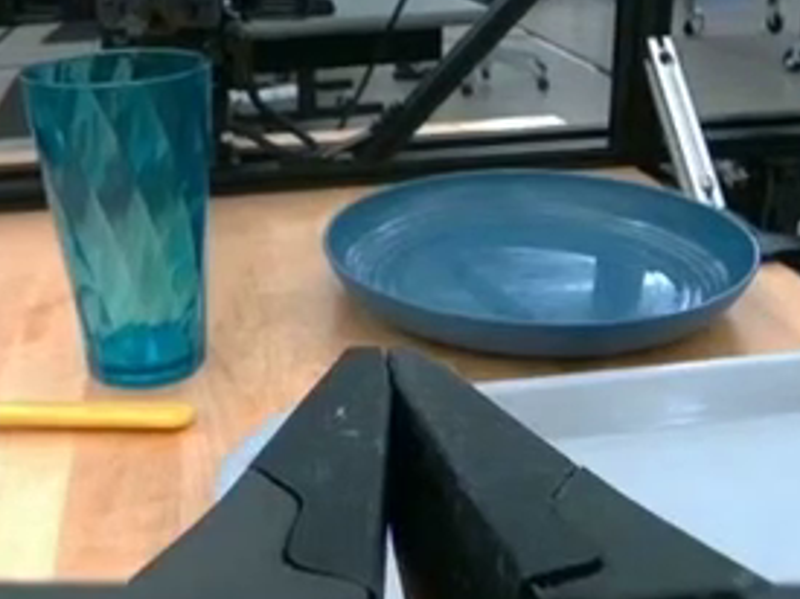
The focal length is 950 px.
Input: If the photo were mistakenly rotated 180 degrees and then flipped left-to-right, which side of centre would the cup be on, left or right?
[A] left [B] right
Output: A
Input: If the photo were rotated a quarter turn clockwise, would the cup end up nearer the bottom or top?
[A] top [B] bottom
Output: A
